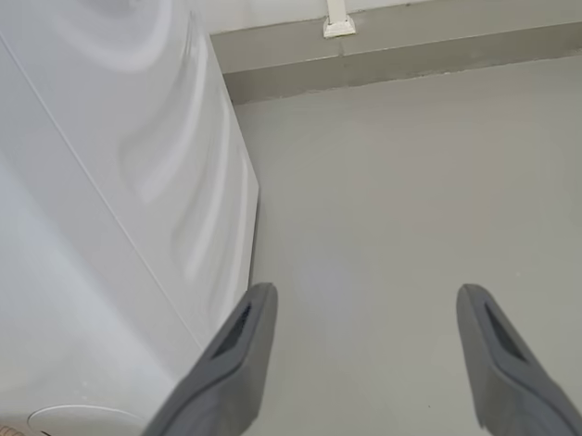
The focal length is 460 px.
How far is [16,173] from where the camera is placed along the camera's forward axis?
25.7 centimetres

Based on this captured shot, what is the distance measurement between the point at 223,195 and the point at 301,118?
0.470m

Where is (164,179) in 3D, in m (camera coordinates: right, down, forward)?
(-0.113, -0.034, 0.437)

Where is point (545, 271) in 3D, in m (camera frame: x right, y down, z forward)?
(0.341, 0.071, 0.566)

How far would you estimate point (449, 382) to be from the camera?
0.482 m

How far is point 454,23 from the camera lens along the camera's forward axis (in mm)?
1080

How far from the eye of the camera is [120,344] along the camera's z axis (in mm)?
351

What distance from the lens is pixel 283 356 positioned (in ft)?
1.862

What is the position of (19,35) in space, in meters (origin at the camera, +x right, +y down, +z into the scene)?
(-0.147, -0.099, 0.276)

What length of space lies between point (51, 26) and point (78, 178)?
9.4 cm

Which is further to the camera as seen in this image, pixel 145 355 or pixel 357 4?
pixel 357 4

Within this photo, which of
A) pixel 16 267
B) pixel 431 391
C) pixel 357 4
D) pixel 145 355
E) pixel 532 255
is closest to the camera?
pixel 16 267

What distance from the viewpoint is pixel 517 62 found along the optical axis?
101.8cm

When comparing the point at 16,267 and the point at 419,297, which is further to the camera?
the point at 419,297

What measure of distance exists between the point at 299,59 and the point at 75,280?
0.886 m

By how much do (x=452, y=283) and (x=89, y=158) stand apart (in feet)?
1.505

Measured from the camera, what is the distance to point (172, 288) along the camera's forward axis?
1.343 feet

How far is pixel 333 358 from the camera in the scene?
54.7 centimetres

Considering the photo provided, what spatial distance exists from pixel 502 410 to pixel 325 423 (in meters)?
0.454

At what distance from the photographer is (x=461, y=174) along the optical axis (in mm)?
762

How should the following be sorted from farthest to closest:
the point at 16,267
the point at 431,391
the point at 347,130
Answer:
1. the point at 347,130
2. the point at 431,391
3. the point at 16,267

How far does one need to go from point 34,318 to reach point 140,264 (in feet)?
0.254

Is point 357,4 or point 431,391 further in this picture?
point 357,4
